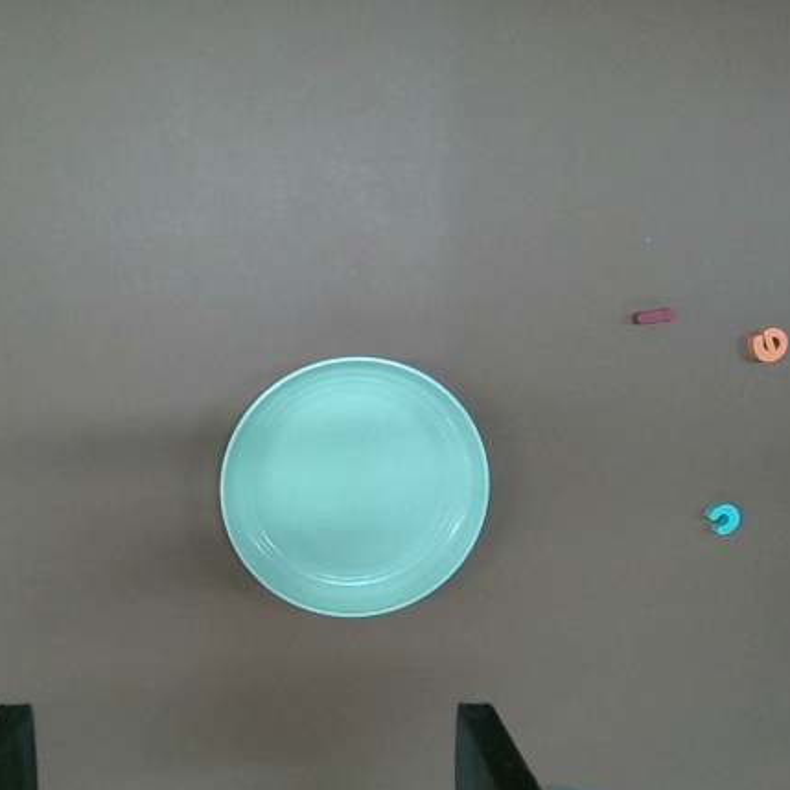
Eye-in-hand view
1. From the wrist cam's point of view, where is the green plate at (354, 487) relative to the gripper's aim, horizontally and vertically?
0.056 m to the right, 0.001 m up.
2. How far ahead of the fingertips, in the direction they point, is the green plate at (354, 487)?
~0.379 m.
